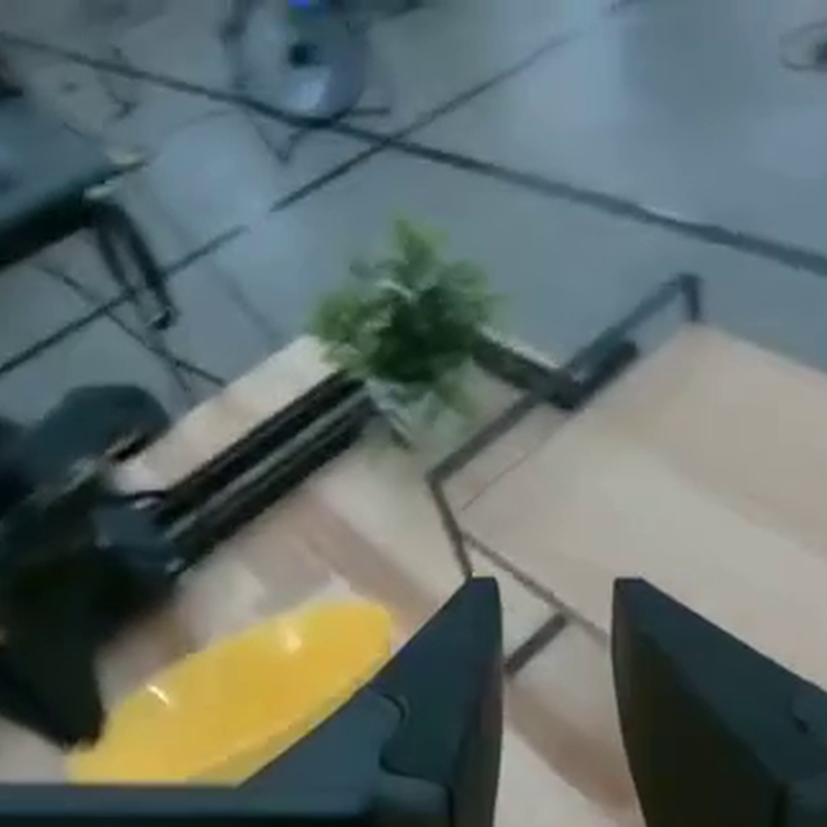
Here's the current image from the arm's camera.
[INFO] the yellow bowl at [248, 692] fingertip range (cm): 26.4
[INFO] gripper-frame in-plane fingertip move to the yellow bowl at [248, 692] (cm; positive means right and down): [-10.5, 15.0]
